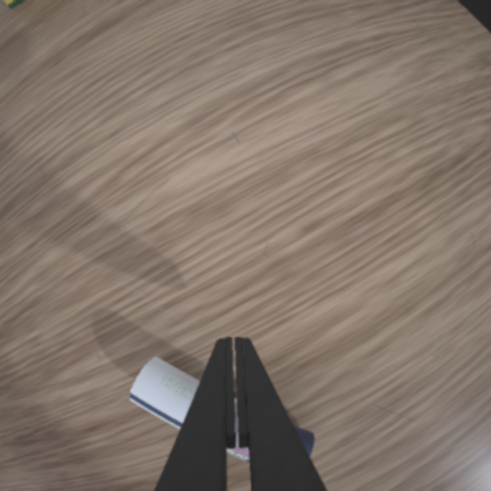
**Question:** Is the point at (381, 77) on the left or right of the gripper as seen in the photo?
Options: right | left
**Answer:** right

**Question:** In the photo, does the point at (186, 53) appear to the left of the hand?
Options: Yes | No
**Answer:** Yes

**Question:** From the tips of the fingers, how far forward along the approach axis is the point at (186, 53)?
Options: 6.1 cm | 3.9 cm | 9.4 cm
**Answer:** 9.4 cm

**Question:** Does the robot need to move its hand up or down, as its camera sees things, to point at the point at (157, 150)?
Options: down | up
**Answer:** up

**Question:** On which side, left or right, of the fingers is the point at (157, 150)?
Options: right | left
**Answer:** left

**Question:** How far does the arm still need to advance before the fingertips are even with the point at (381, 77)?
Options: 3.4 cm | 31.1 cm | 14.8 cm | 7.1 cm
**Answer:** 7.1 cm

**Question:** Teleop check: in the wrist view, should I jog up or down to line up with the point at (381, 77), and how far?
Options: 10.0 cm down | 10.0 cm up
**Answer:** 10.0 cm up

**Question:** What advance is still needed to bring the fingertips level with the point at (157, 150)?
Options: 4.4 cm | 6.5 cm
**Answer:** 6.5 cm

